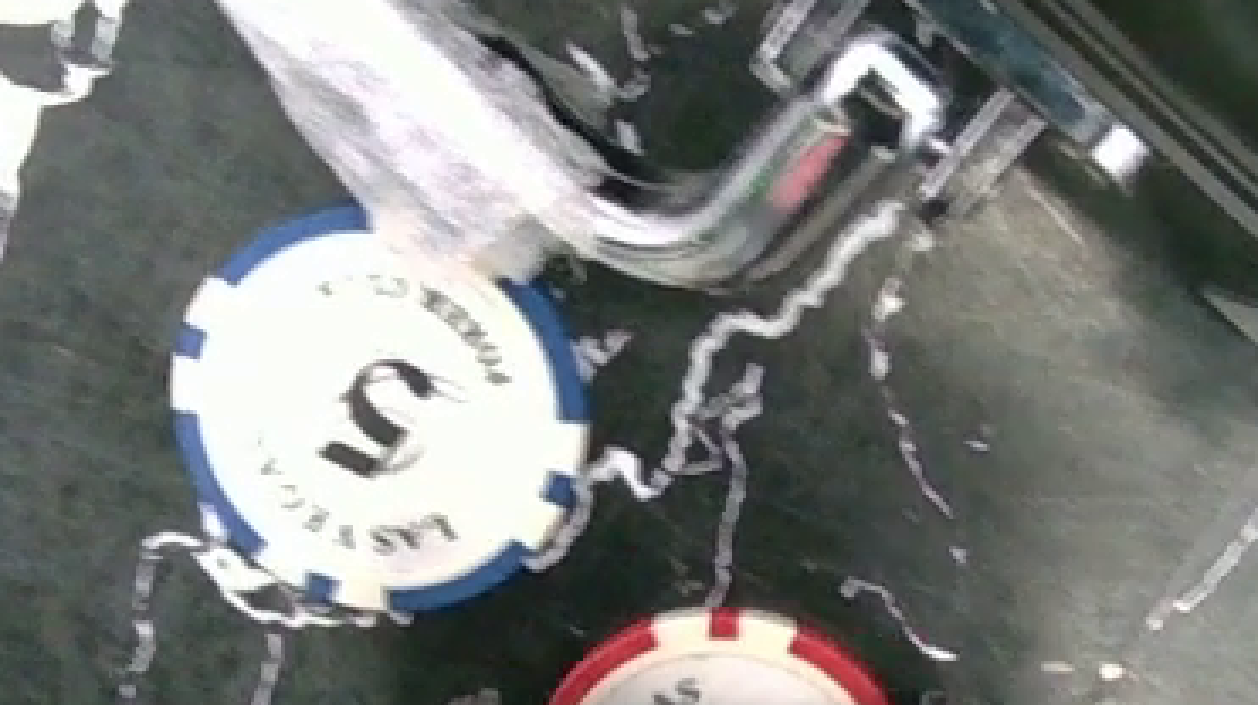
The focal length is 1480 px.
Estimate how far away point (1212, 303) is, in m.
0.14
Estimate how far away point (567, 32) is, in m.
0.13
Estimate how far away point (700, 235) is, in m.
0.12
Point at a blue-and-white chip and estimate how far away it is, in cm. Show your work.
Location: (374, 374)
Edges: (180, 336), (571, 508)
Size in the image = √((571 - 180)² + (508 - 336)²) = 427 px
True size ≈ 4.1 cm
Depth = focal length × true size / size in the image = 1480 × 4.1 / 427 = 14.2 cm
